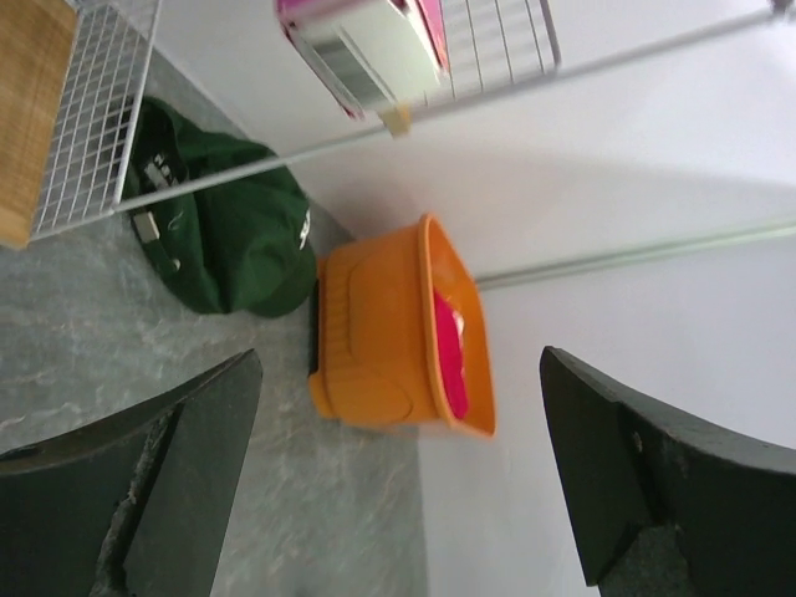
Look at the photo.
Relative to the gripper, how far over to the left or right is the pink toothpaste box near 377,52? Reply in plain English.
Answer: Close to 0.6 cm left.
Teleop check — nudging the hand 4 cm forward, would it still be short of the pink toothpaste box near 377,52? Return a boolean.
Answer: true
